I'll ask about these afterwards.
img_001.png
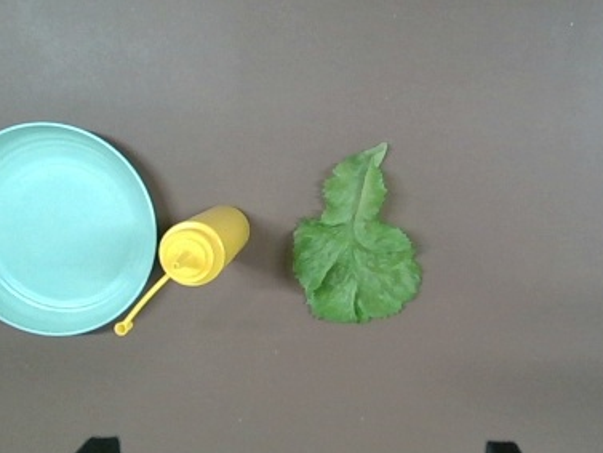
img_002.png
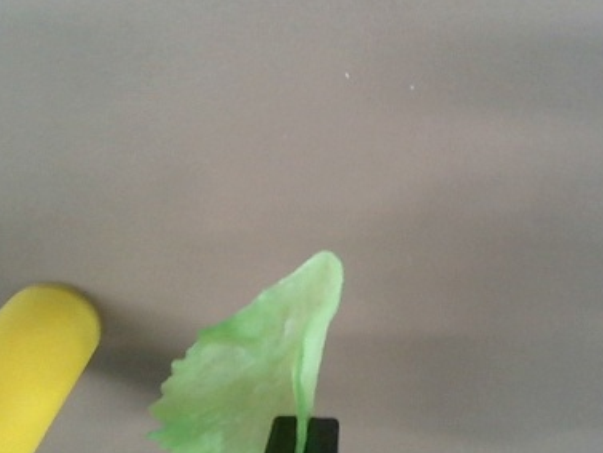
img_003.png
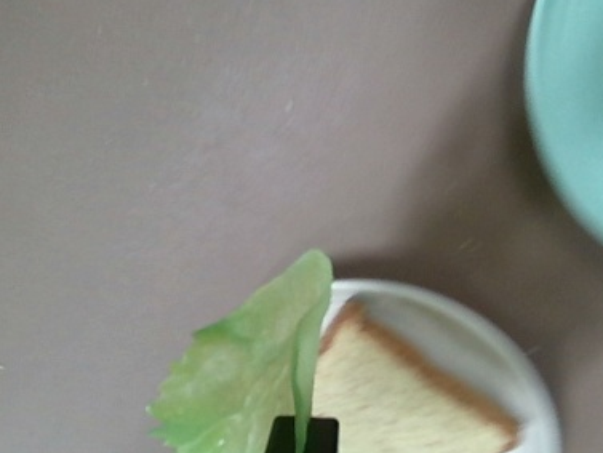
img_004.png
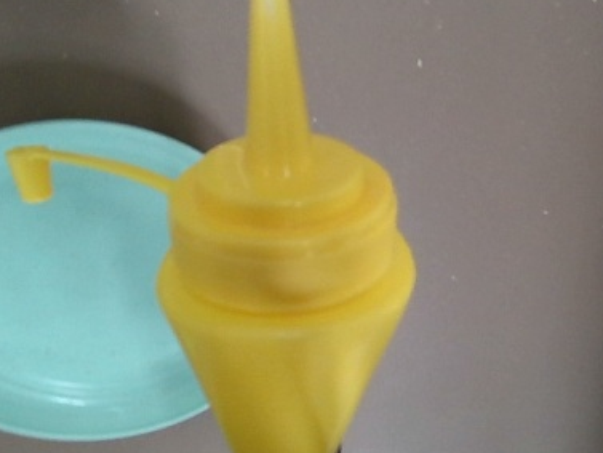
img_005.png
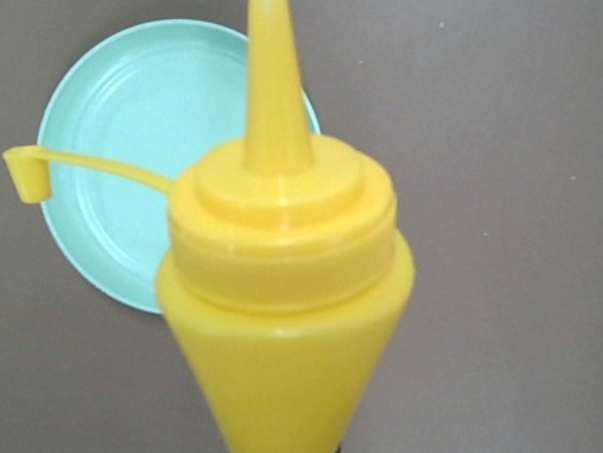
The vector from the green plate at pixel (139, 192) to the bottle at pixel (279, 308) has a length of 38 centimeters.
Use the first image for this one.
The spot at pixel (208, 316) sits 61 centimeters from the camera.
